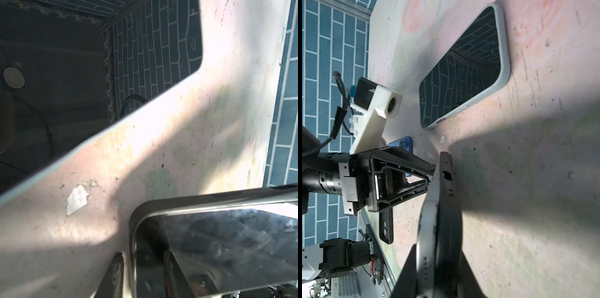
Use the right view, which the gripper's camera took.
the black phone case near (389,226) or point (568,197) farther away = black phone case near (389,226)
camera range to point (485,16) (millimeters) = 161
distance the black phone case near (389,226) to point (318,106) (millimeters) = 549
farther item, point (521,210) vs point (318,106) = point (318,106)
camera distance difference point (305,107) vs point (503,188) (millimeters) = 432
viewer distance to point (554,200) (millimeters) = 121
